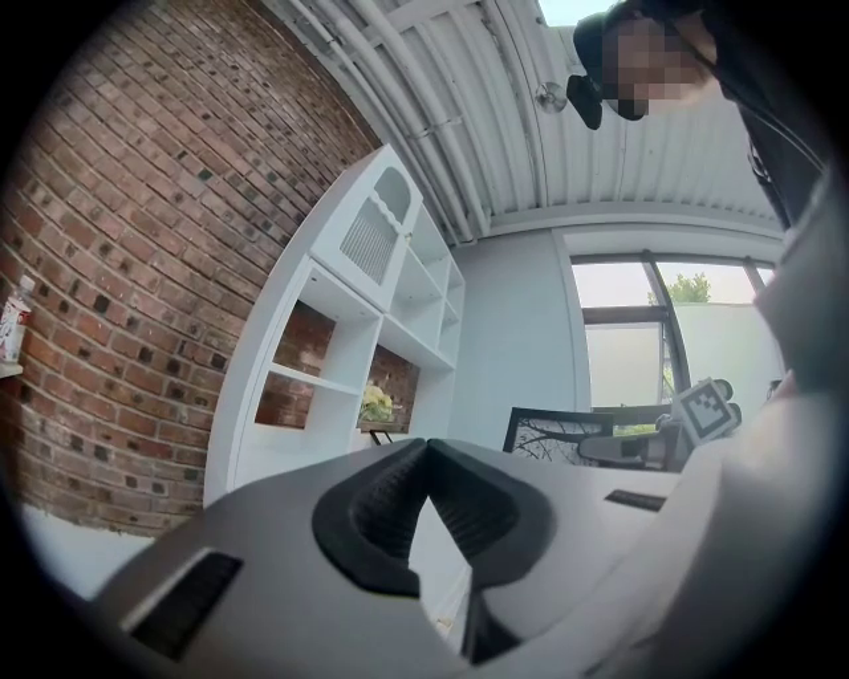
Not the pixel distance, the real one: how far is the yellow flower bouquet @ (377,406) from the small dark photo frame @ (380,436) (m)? roughly 0.249 m
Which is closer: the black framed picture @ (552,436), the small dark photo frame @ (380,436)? The black framed picture is nearer.
